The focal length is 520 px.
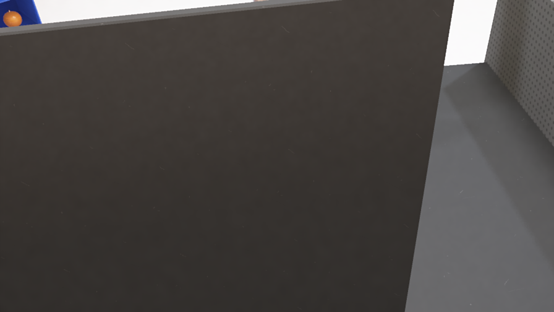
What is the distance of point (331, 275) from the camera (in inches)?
15.08

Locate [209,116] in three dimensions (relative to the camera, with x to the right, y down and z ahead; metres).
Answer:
(-0.037, -0.022, 0.285)

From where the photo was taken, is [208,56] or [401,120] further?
[401,120]

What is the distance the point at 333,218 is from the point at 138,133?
14.0 centimetres

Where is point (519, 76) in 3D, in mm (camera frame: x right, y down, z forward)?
(477, -157, 1023)

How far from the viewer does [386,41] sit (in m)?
0.270

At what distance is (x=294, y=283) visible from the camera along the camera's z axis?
1.258 feet

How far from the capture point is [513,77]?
3.432 ft

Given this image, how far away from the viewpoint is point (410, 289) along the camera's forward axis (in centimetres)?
70.2

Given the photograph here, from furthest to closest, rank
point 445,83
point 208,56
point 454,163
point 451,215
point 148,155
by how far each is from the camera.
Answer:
point 445,83
point 454,163
point 451,215
point 148,155
point 208,56

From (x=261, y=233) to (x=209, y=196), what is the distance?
4.8cm

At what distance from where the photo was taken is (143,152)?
294 millimetres

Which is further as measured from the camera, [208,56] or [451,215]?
[451,215]

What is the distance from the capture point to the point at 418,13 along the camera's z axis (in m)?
0.262

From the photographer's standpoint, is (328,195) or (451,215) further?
(451,215)

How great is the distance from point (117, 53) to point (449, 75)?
0.994 m

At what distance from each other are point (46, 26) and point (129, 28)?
39 millimetres

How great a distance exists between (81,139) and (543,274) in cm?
65.6

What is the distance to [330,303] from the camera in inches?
15.89

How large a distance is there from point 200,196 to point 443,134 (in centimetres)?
74.3

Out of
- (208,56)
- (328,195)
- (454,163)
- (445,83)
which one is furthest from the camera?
(445,83)

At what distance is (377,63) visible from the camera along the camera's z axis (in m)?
0.277

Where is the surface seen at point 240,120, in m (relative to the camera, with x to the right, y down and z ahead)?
(-0.020, -0.020, 0.289)
